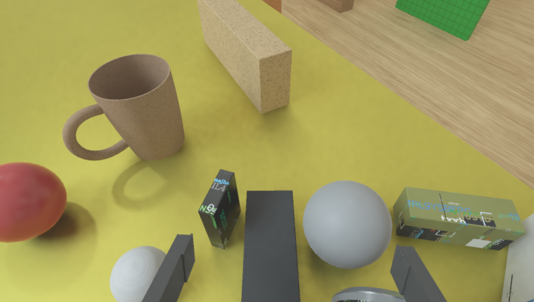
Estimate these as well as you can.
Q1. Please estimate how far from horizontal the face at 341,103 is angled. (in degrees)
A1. 0

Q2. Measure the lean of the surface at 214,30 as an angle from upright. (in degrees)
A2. 0

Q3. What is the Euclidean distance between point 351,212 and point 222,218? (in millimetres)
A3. 96

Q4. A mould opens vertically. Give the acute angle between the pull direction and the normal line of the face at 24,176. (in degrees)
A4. 36

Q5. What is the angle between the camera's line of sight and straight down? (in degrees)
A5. 40

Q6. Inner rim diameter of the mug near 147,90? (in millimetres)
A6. 70

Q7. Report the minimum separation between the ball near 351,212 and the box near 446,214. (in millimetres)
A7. 18

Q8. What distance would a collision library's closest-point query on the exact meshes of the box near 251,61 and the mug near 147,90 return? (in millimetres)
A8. 87

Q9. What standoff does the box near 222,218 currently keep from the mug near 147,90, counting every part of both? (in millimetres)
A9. 90

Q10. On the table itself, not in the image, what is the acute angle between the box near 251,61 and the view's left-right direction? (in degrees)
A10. 62

